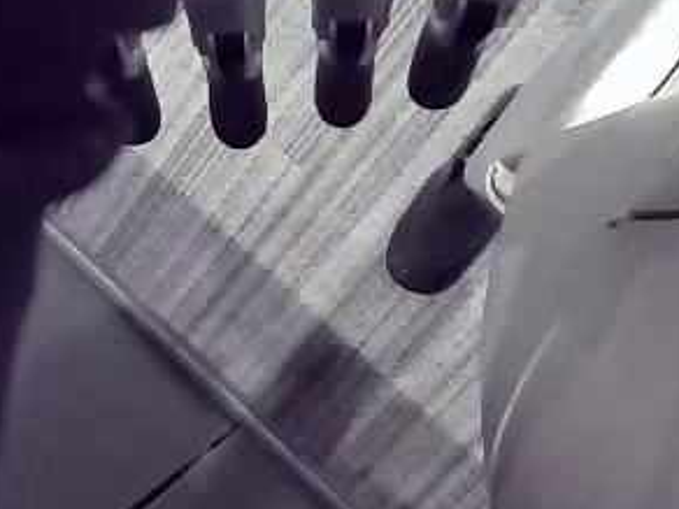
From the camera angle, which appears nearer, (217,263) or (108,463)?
(108,463)

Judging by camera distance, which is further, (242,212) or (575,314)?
(242,212)

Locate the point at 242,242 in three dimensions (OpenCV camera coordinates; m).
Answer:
(-0.085, -0.010, 0.608)

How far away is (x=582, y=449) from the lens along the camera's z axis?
123 mm

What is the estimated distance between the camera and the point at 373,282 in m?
0.597

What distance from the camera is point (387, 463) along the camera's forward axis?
0.609m

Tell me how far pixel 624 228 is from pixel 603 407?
0.044 meters

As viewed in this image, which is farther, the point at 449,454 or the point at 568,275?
the point at 449,454

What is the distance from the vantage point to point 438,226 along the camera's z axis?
0.528 metres

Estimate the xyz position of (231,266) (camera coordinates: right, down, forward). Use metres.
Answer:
(-0.096, 0.011, 0.611)

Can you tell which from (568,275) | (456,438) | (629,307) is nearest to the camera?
(629,307)

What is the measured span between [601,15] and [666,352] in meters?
0.499

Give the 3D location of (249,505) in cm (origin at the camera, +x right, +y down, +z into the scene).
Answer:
(-4.1, 11.5, 31.8)

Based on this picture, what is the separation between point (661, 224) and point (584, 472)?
49 millimetres

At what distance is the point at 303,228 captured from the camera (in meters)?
0.600

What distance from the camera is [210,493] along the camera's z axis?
1.005 ft

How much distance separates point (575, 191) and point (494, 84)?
390 millimetres

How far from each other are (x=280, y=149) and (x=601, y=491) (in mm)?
506

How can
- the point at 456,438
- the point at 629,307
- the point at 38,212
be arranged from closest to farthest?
the point at 38,212 < the point at 629,307 < the point at 456,438

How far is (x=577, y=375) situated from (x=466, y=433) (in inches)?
19.08

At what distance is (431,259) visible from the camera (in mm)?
550

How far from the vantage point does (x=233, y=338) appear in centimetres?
61.7

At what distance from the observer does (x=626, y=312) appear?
131 millimetres
